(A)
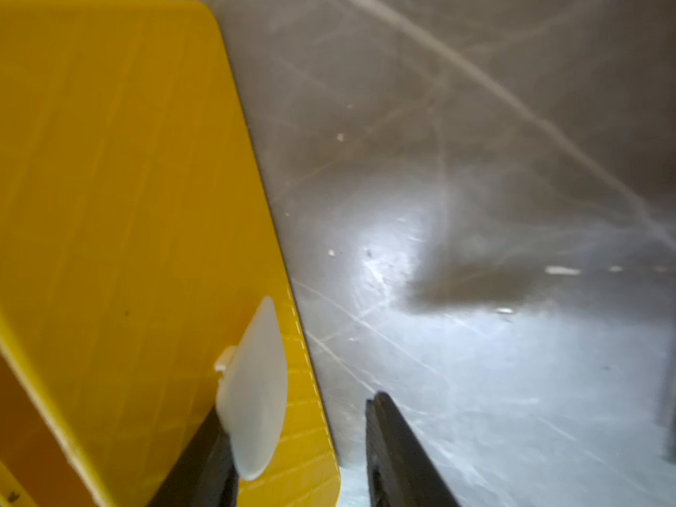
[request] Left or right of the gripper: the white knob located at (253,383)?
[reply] left
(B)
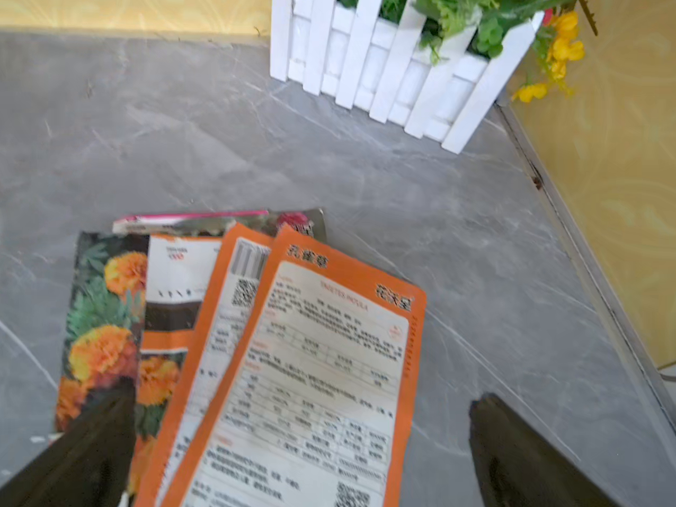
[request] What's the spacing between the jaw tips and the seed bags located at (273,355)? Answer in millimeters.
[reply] about 120 mm
